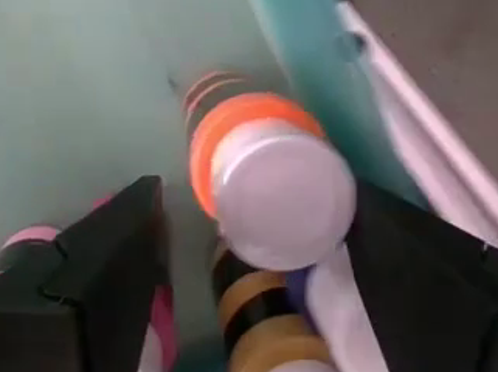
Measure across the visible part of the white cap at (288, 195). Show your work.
True size ≈ 2.7 cm
Edge pixels: (214, 195), (354, 195)
Size in the image = 354 - 214 = 140 px
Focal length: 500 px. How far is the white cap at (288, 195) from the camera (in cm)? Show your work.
Distance from the camera = focal length * true size / size in the image = 500 * 2.7 / 140 = 9.6 cm
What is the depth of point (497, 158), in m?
1.108
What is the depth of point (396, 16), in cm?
103.2
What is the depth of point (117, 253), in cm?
7.4
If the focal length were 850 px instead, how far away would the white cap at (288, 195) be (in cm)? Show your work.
Distance from the camera = focal length * true size / size in the image = 850 * 2.7 / 140 = 16.4 cm
